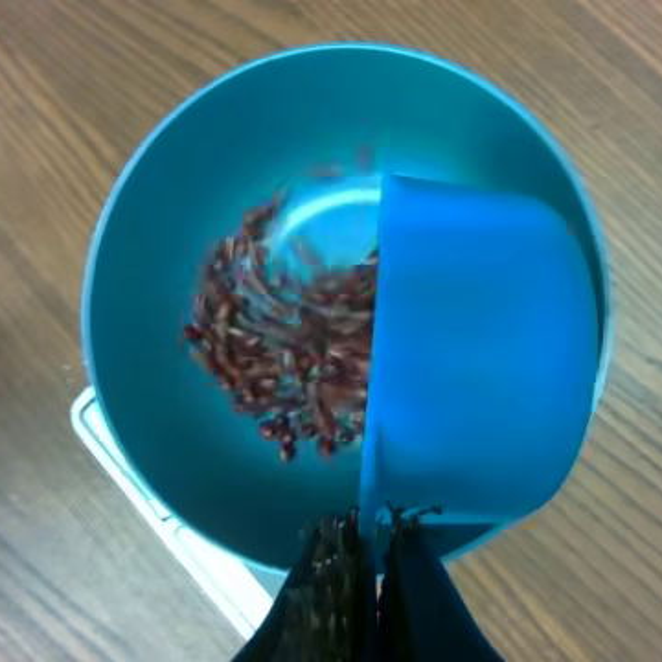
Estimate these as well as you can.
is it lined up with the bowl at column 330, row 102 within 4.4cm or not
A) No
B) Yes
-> A
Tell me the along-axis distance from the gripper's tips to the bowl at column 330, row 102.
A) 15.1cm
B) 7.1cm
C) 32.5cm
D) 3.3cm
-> A
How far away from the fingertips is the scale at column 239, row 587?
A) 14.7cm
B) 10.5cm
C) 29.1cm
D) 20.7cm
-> D
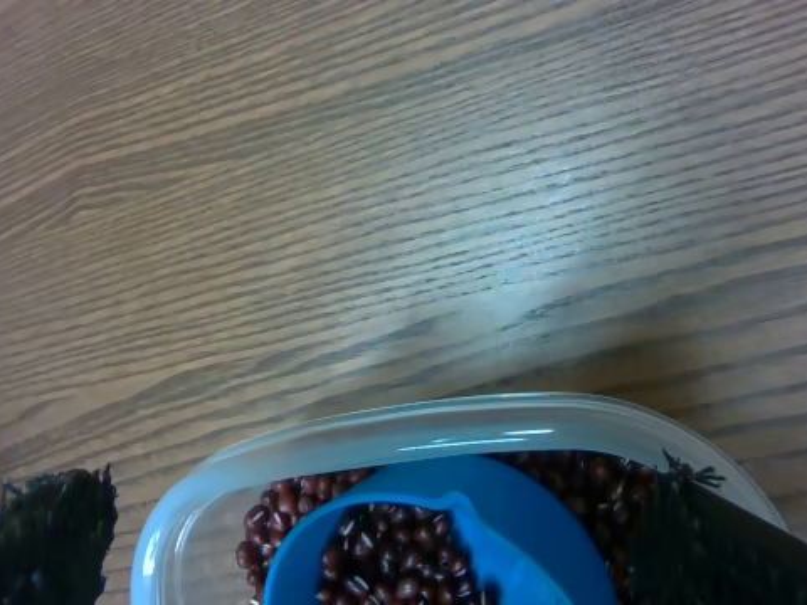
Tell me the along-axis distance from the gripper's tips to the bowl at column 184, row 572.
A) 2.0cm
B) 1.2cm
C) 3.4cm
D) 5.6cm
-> C
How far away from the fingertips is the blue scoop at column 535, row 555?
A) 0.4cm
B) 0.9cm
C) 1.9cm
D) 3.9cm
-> D
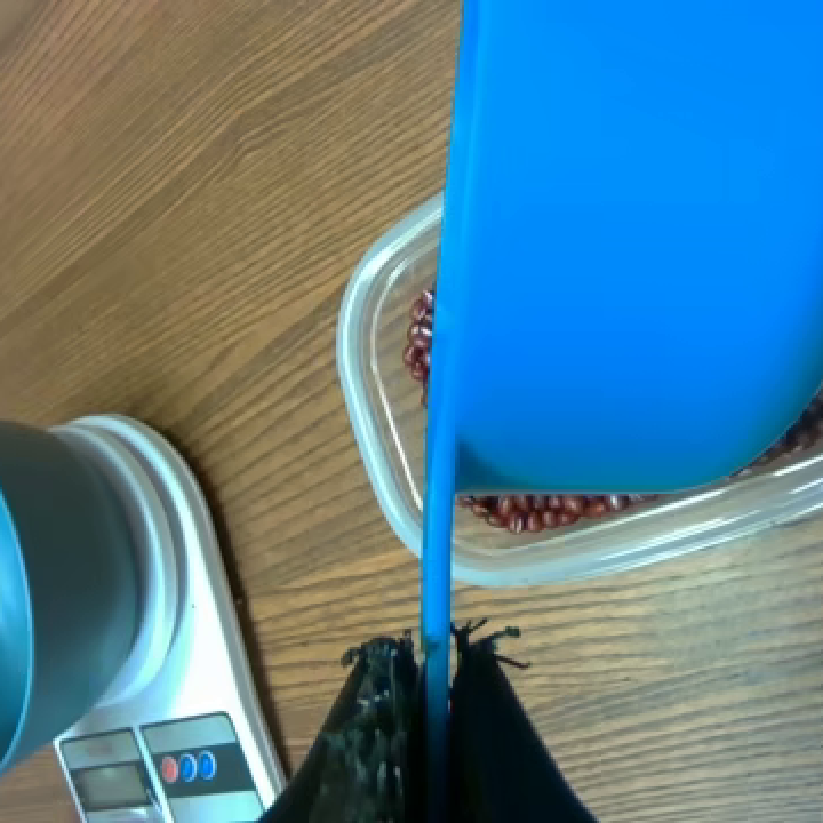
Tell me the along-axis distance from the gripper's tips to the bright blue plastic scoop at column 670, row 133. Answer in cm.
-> 1.0cm
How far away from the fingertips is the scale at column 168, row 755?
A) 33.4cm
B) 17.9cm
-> A
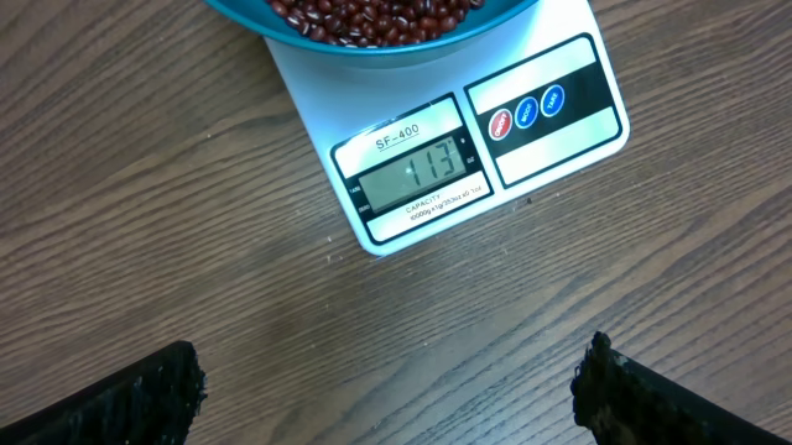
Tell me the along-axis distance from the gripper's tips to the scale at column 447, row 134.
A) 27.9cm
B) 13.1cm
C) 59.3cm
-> B
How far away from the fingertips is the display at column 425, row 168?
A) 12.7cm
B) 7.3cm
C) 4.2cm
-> A
